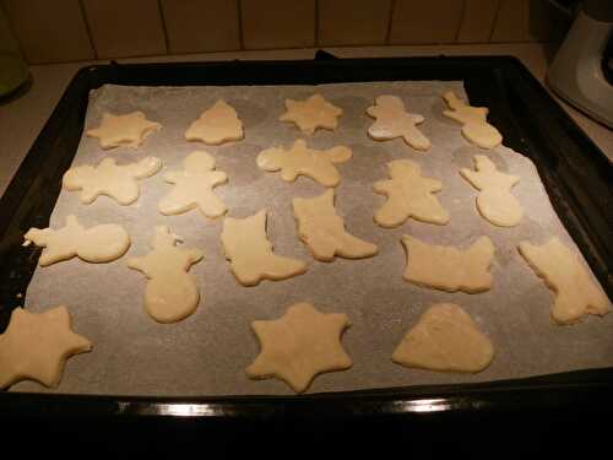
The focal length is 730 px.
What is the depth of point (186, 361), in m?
0.455
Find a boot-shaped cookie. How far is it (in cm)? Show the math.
Location: (255, 252)
Edges: (223, 221), (283, 279)
Size in pixels = √((283 - 223)² + (279 - 221)²) = 83 px
True size ≈ 5.8 cm
Distance from the camera = focal length × true size / size in pixels = 730 × 5.8 / 83 = 51.0 cm
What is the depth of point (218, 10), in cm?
66.0
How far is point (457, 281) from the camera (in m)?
0.496
